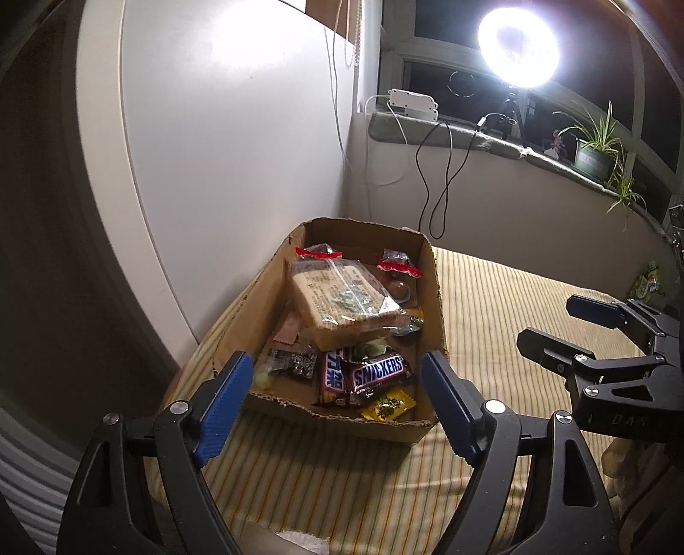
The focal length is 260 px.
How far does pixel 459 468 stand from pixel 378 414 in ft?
0.299

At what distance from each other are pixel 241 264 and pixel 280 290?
8.0 centimetres

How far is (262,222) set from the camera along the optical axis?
35.7 cm

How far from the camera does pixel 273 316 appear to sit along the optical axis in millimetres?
276

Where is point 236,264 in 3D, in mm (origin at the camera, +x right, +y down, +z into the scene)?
(-128, -25, 317)

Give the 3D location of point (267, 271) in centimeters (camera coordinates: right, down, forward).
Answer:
(-7.1, -1.3, 26.5)

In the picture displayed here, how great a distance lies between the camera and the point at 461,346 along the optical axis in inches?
10.65

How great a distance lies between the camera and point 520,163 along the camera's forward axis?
1.700 ft

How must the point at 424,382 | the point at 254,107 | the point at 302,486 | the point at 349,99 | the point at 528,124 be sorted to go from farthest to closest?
the point at 528,124 → the point at 349,99 → the point at 254,107 → the point at 302,486 → the point at 424,382

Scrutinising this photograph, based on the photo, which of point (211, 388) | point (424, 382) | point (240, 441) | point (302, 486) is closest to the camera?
point (211, 388)

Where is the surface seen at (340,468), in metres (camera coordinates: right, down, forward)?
(0.003, 0.145, 0.169)

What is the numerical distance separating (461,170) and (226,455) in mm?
742

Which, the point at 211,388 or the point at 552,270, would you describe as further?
the point at 552,270

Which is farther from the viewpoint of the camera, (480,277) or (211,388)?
(480,277)

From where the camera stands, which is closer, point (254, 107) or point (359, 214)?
point (254, 107)

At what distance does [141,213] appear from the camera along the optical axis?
0.512ft

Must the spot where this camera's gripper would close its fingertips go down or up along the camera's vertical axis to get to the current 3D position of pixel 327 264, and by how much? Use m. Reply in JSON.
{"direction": "up", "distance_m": 0.056}

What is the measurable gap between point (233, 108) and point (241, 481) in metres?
0.351

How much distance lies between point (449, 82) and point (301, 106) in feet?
5.931

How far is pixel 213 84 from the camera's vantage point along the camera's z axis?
0.583 feet

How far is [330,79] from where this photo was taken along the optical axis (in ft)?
1.356

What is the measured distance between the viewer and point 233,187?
0.887 feet

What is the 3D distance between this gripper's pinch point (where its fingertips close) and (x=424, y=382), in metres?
0.047

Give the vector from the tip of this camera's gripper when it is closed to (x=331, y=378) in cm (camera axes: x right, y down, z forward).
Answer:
(-0.4, 4.3, 7.7)

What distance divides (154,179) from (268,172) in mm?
193

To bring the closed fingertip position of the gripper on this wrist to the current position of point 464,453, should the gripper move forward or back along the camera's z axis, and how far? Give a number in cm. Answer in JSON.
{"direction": "back", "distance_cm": 6.8}

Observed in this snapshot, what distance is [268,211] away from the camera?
0.363 m
